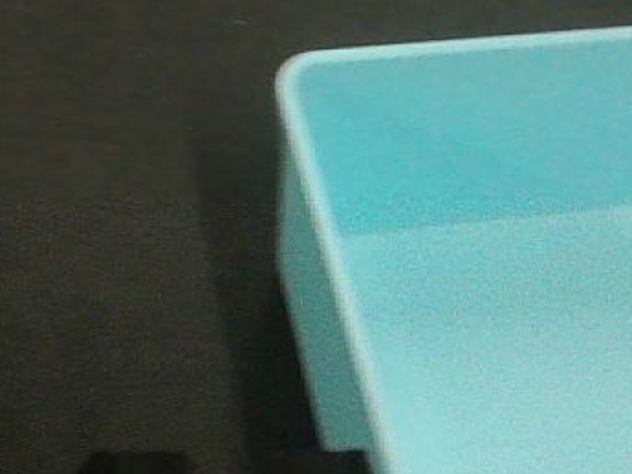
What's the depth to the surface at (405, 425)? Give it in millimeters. 335 mm
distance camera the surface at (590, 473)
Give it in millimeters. 338 mm
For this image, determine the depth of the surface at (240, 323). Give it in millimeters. 341 mm
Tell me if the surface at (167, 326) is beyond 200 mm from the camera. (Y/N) Y
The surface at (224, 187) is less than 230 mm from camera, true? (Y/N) N
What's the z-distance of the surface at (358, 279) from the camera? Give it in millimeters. 361 mm
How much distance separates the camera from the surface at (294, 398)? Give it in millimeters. 330 mm
